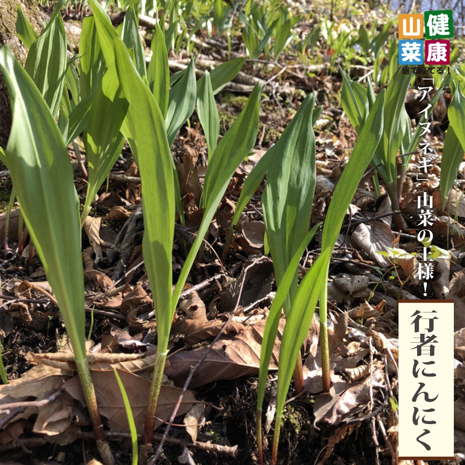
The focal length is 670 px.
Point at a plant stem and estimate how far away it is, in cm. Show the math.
Pixel: (324, 336)
Edge pixels: (325, 392), (328, 265)
Size in pixels = sqrt((328 - 325)**2 + (392 - 265)**2) = 127 px
Actual size ~ 7.7 cm
Distance from the camera = focal length * actual size / size in pixels = 670 * 7.7 / 127 = 40.6 cm
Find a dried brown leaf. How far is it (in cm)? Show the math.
Pixel: (134, 397)
Edge pixels: (63, 388), (190, 407)
Size in pixels = sqrt((190 - 63)**2 + (407 - 388)**2) = 128 px
Actual size ~ 7.8 cm
Distance from the camera = focal length * actual size / size in pixels = 670 * 7.8 / 128 = 40.8 cm
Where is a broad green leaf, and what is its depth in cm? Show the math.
Pixel: (154, 184)
Edge pixels: (119, 40), (165, 349)
Size in pixels = sqrt((165 - 119)**2 + (349 - 40)**2) = 312 px
Actual size ~ 15.9 cm
Distance from the camera = focal length * actual size / size in pixels = 670 * 15.9 / 312 = 34.1 cm
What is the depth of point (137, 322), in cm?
46.3
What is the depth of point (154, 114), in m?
0.331
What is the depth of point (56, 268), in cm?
35.1
